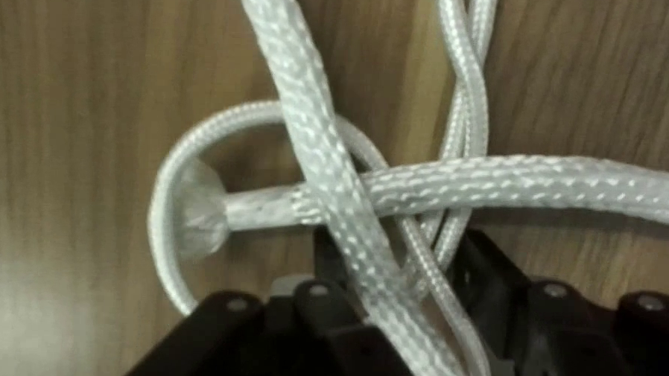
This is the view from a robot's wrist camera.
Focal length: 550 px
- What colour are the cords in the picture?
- White
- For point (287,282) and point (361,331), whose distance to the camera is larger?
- Point (287,282), by depth.
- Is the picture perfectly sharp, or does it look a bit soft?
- A bit soft and grainy
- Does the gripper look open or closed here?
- Hard to tell from this view
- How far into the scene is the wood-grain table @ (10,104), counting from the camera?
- Somewhere near 155 millimetres.
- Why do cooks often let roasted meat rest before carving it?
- Resting helps the meat hold on to its juices when it is cut.
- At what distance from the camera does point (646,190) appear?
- Approximately 155 millimetres.
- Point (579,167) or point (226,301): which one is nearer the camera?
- Point (226,301) sits closer.
